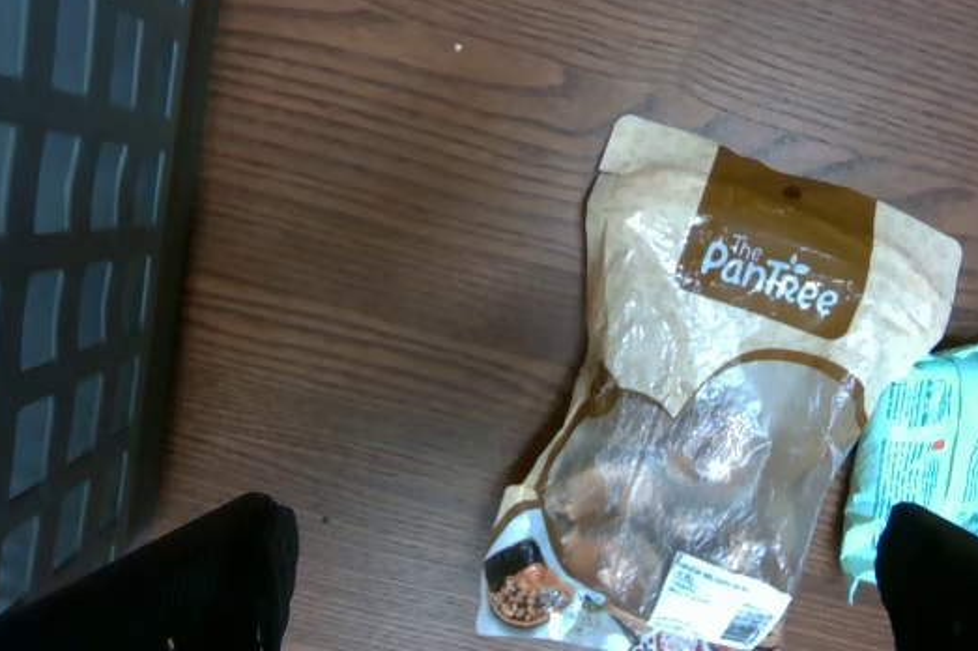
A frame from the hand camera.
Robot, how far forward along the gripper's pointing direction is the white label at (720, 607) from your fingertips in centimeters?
10.0 cm
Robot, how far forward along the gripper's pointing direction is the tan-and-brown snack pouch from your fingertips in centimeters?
14.3 cm
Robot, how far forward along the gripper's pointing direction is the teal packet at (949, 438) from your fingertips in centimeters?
13.5 cm
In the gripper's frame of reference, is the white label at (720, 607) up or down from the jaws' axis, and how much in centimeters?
Down by 14.4 cm
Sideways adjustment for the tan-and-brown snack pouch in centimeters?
Right by 7.4 cm
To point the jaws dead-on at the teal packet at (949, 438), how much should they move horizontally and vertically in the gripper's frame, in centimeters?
Right by 15.6 cm; down by 8.6 cm
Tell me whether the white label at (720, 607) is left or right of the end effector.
Right
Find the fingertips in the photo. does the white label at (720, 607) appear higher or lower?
Lower
